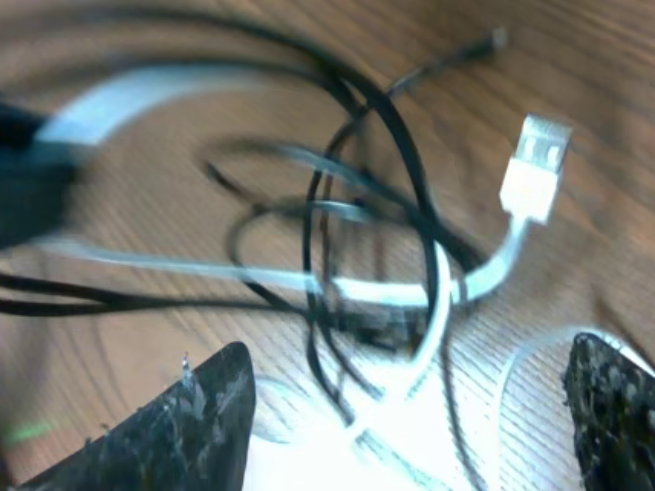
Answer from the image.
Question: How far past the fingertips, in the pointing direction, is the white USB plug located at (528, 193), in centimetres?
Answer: Ignoring sideways offset, the white USB plug located at (528, 193) is ahead of the fingertips along the gripper's axis by 15.4 cm.

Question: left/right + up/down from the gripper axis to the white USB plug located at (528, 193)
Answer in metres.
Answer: The alignment correction needed for the white USB plug located at (528, 193) in the gripper's own frame is 0.062 m right and 0.021 m down.

